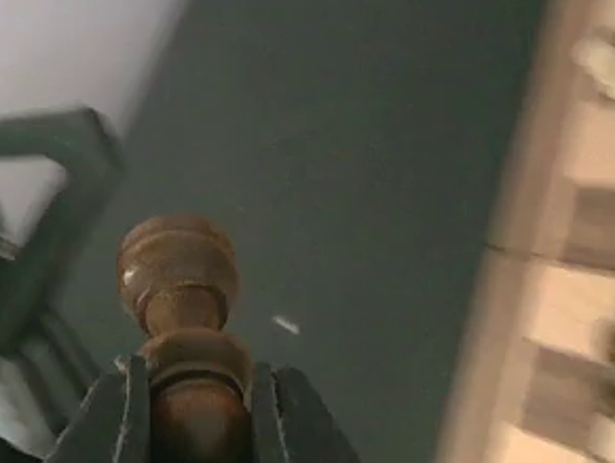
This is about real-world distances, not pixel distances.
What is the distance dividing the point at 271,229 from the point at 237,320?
0.05 m

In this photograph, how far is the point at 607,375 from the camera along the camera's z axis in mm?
290

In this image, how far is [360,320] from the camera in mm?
402

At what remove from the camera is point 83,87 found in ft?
2.17

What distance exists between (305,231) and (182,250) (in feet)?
1.09

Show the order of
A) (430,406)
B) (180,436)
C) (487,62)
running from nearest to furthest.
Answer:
1. (180,436)
2. (430,406)
3. (487,62)

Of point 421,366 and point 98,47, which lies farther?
point 98,47

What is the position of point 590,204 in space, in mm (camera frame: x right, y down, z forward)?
(97, -11, 309)

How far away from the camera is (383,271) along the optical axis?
39.9cm

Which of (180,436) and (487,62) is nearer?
(180,436)

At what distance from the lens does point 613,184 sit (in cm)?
30.4

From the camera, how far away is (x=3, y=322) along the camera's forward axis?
20.2 centimetres

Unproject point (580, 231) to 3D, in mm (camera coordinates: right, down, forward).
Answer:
(94, -1, 309)

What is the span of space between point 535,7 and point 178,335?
1.058 ft

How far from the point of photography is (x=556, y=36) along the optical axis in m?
0.33

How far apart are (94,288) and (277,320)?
19.0 centimetres

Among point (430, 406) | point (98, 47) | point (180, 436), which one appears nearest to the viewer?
point (180, 436)

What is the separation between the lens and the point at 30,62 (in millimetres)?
627

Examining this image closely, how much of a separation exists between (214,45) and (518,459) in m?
0.35

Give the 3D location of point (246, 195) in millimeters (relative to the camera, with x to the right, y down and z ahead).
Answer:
(-37, -21, 486)

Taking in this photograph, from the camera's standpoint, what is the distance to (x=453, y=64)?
40.1 centimetres
